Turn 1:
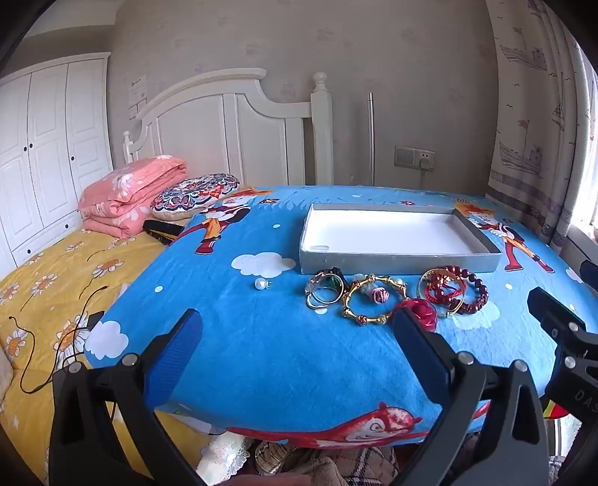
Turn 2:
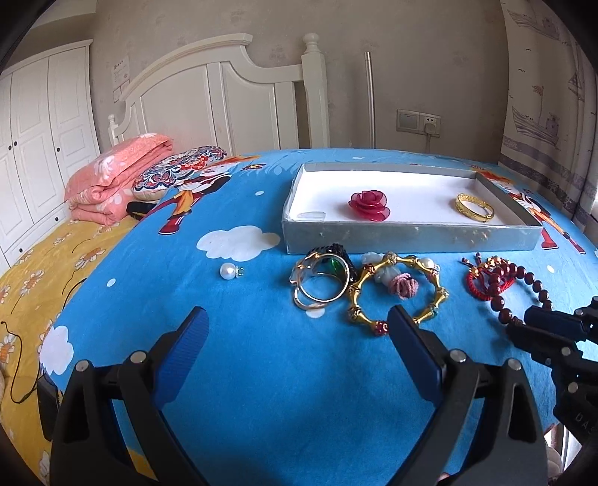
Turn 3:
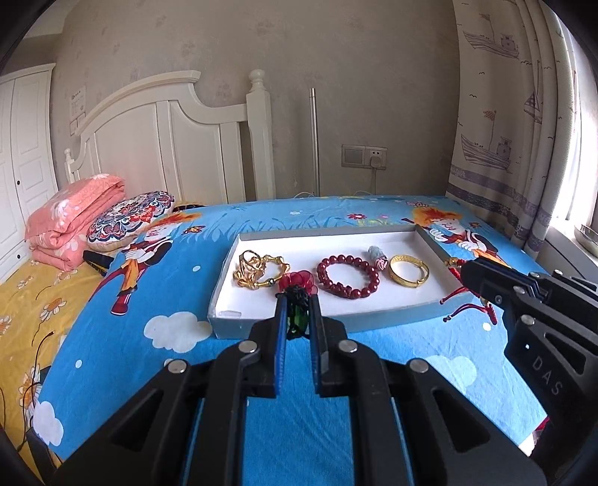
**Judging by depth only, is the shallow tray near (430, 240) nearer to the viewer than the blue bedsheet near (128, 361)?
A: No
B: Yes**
A

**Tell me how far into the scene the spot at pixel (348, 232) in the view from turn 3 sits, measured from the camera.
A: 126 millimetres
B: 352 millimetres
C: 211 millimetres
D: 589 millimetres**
B

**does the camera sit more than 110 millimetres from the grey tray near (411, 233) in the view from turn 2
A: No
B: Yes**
B

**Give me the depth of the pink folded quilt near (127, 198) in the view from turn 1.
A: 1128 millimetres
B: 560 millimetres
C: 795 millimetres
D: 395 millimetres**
C

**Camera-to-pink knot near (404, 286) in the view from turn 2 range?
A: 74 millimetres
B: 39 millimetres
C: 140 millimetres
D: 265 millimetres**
C

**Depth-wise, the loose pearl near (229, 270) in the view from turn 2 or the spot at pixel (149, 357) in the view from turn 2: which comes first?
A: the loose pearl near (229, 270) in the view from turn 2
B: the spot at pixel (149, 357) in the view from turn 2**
B

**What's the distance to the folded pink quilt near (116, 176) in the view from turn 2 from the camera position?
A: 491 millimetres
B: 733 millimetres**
B

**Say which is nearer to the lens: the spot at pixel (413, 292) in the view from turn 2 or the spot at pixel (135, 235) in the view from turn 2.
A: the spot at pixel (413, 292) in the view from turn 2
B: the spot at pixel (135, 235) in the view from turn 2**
A

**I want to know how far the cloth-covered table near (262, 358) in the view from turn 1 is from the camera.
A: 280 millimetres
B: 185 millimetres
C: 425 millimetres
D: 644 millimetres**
B

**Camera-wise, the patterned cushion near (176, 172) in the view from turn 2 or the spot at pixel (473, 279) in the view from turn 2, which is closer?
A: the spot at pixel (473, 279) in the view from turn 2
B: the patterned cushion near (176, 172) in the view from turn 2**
A

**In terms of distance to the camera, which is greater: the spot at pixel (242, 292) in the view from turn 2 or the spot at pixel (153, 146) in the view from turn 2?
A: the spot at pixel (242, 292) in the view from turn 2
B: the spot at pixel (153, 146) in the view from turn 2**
B

